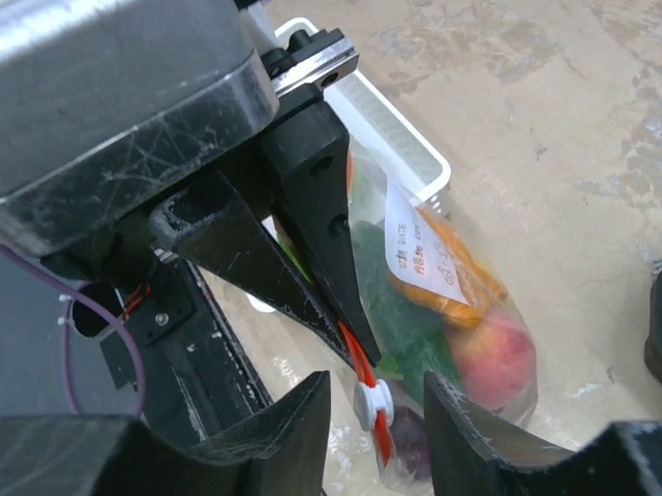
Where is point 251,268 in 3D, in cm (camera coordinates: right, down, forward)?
(-2.3, 0.6, 13.9)

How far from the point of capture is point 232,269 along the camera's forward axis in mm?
135

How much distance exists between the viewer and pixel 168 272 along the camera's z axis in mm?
546

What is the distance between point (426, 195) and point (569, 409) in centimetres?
21.4

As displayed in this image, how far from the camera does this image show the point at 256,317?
0.491 meters

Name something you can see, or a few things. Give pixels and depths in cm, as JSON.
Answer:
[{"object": "slider", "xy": [371, 404], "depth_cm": 16.4}]

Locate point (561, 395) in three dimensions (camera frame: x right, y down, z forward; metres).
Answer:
(0.192, 0.124, 0.354)

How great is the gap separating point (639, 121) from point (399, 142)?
0.242 meters

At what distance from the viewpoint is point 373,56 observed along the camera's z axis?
1.894 feet

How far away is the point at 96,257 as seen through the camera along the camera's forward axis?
0.465 metres

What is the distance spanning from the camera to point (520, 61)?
49.4 centimetres

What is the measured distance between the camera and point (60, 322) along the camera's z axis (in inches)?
22.53

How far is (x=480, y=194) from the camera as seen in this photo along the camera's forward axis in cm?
44.9

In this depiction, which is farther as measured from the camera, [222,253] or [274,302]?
[274,302]

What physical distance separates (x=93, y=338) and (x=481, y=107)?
518 mm

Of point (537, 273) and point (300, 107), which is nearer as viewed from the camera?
point (300, 107)

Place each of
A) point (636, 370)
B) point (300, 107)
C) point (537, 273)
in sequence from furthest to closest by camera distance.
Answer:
point (537, 273)
point (636, 370)
point (300, 107)

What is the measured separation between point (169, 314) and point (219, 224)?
439mm
